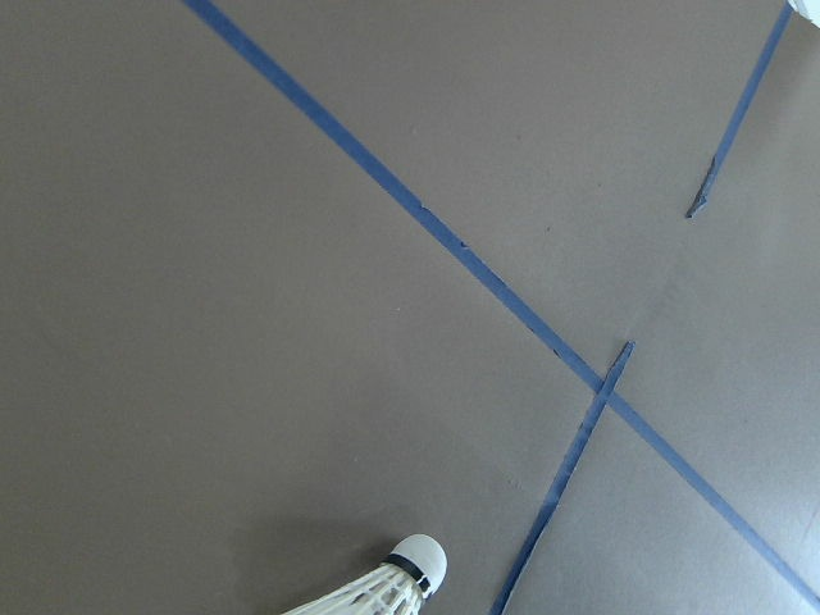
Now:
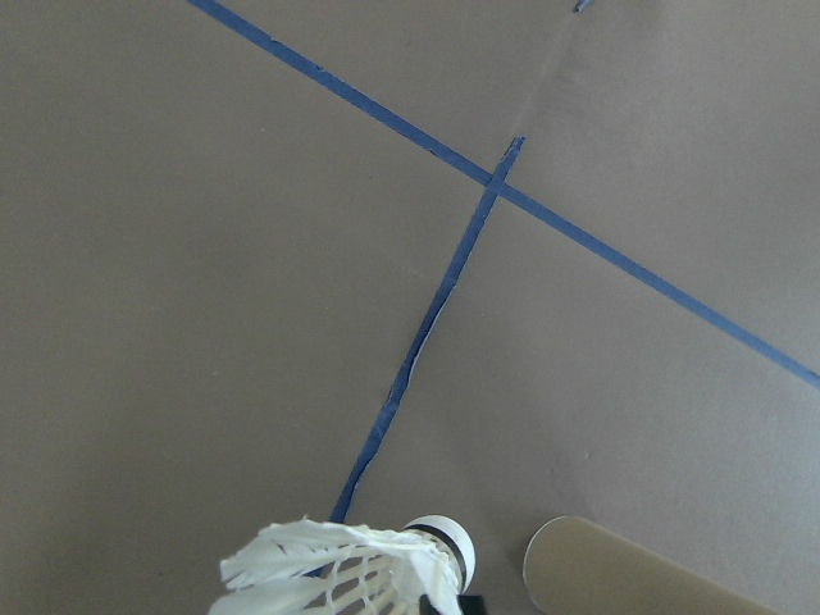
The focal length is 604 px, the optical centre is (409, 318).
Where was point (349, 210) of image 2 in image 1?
[469, 411]
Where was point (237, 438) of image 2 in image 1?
out of view
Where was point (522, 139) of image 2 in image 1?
[632, 344]
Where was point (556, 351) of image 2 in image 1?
[636, 578]
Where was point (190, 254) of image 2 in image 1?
[294, 456]
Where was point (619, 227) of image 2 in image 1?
[699, 444]
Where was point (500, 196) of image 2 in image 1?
[608, 406]
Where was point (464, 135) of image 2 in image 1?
[584, 335]
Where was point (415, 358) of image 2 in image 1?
[512, 588]
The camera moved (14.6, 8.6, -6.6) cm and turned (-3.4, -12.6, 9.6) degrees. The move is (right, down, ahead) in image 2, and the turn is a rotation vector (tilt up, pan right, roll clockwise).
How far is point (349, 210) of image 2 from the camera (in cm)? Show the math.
Same point in image 1: (469, 411)
Lens distortion: small
With the camera's turn undone = (469, 411) rotated by (3.4, 12.6, -9.6) degrees = (620, 355)
Shift in x = 620 − 349 = 271 px
Pixels from centre = 620 − 409 = 211 px
Depth = (focal length × move right − pixels from centre × move ahead) / shift = (604 × 14.6 − 211 × (-6.6)) / 271 = (8818.4 − (-1392.6)) / 271 = 10211 / 271 = 37.7 cm
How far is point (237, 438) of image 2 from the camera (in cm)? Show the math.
Same point in image 1: out of view, so can't triangulate
Estimated depth ≈ 35.0 cm
